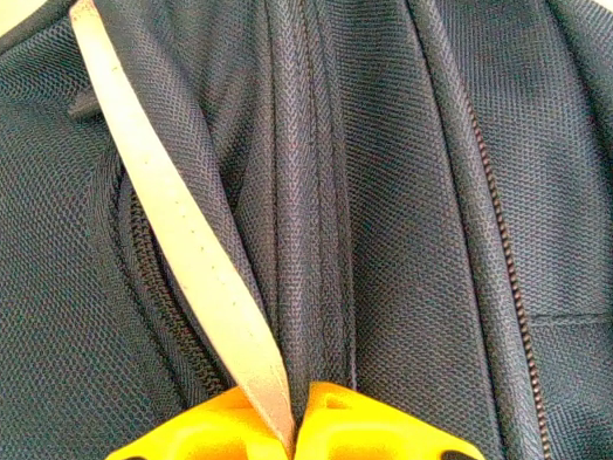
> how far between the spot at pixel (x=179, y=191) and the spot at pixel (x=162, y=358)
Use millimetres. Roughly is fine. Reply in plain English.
In the real scene, the spot at pixel (x=179, y=191) and the spot at pixel (x=162, y=358) are separated by 38 millimetres, point to point.
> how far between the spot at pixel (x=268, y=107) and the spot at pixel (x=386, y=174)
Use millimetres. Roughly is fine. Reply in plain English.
In the real scene, the spot at pixel (x=268, y=107) and the spot at pixel (x=386, y=174) are separated by 27 millimetres, point to point.
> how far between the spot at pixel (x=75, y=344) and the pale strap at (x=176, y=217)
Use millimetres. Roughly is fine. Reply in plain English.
In the real scene, the spot at pixel (x=75, y=344) and the pale strap at (x=176, y=217) are separated by 48 millimetres, point to point.
